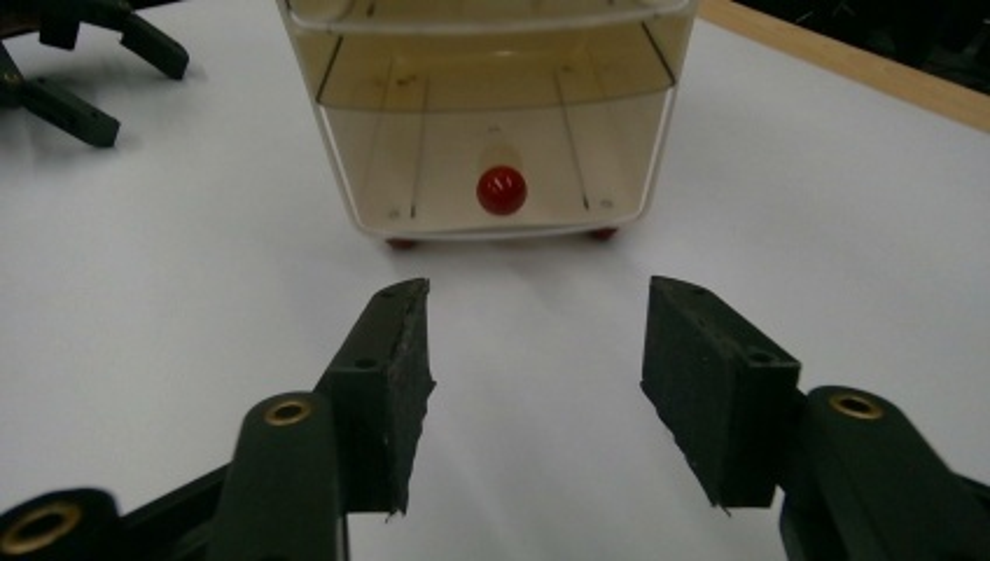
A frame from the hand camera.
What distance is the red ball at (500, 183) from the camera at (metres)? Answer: 0.174 m
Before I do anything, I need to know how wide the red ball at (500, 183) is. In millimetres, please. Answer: 17 mm
